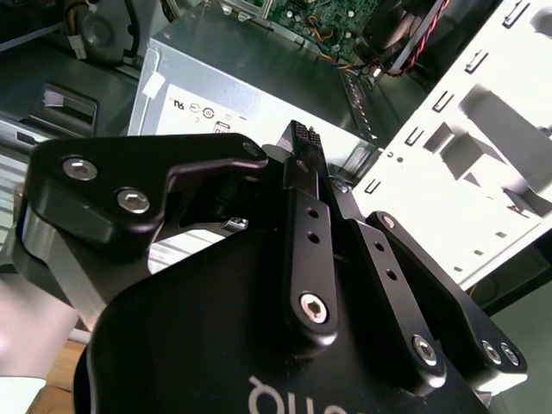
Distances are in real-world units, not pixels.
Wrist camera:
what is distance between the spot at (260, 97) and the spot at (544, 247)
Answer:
~167.2 cm
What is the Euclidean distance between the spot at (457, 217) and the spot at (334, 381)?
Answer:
~44.2 cm
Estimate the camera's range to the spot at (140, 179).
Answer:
~8.2 cm
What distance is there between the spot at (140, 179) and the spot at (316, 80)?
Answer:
~20.2 cm
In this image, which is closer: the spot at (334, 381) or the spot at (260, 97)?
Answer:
The spot at (334, 381)
